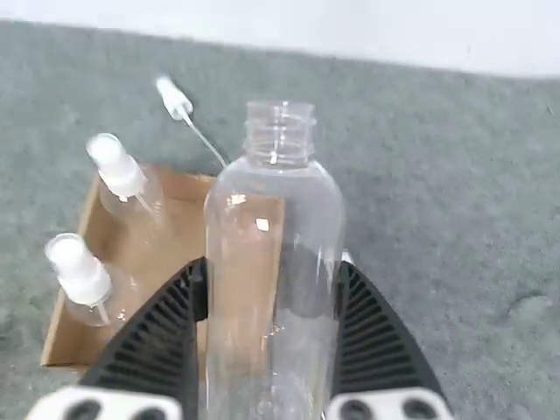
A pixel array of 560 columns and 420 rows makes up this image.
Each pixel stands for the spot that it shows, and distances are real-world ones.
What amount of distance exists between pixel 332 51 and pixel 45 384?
0.45m

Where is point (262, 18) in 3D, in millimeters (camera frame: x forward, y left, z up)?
(434, 28, 210)

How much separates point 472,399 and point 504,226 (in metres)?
0.17

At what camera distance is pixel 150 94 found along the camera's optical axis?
0.45 meters

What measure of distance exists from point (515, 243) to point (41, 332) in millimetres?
459

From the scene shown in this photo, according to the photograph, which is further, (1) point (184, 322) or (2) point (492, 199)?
(2) point (492, 199)

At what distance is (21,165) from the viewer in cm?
41.0

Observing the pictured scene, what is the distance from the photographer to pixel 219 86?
1.524 ft

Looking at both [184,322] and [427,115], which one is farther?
[427,115]

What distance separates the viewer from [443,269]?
381 mm

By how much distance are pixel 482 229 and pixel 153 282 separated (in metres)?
0.33

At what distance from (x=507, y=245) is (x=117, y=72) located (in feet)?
1.53

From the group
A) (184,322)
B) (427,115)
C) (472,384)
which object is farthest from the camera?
(427,115)

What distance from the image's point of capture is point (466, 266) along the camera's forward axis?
15.14 inches

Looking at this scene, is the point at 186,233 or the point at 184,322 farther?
the point at 186,233

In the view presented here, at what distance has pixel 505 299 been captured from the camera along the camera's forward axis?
374mm

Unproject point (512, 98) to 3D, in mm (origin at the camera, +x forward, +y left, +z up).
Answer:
(486, -276, 137)

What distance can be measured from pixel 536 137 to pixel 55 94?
55.4 centimetres

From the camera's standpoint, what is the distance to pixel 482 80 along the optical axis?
49.3cm

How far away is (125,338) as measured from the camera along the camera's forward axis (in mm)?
94

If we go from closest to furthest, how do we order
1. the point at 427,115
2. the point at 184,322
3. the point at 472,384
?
1. the point at 184,322
2. the point at 472,384
3. the point at 427,115

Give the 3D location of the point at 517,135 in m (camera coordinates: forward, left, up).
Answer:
(0.467, -0.270, 0.089)

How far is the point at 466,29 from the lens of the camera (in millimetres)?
437
